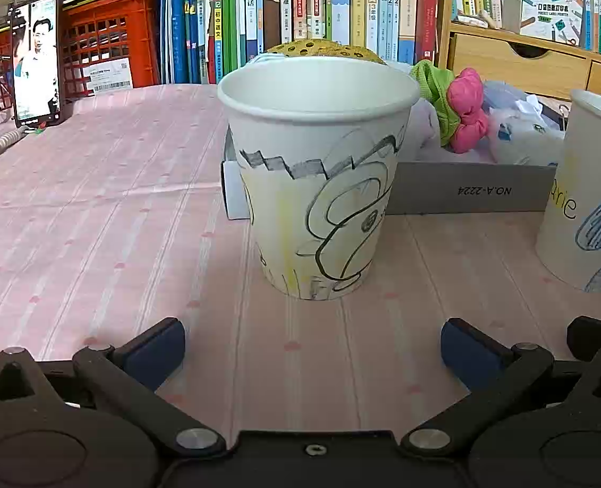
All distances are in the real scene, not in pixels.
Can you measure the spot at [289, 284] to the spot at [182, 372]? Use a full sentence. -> The actual distance between the spot at [289, 284] and the spot at [182, 372] is close to 2.3in.
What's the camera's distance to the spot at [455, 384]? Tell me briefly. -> The spot at [455, 384] is at a depth of 5.3in.
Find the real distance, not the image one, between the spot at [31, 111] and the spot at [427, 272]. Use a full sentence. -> As the crow flies, the spot at [31, 111] to the spot at [427, 272] is 18.4in.
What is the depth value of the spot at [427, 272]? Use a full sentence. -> From where the picture was taken, the spot at [427, 272] is about 7.2in away.
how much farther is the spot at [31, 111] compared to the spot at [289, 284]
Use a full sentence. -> The depth offset of the spot at [31, 111] relative to the spot at [289, 284] is 8.2in.
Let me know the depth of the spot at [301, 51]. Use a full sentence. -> The distance between the lens and the spot at [301, 51] is 10.3in.
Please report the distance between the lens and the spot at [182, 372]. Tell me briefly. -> The spot at [182, 372] appears at a camera distance of 5.6in.
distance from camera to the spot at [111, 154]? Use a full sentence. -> The camera sees the spot at [111, 154] at a depth of 11.7in.
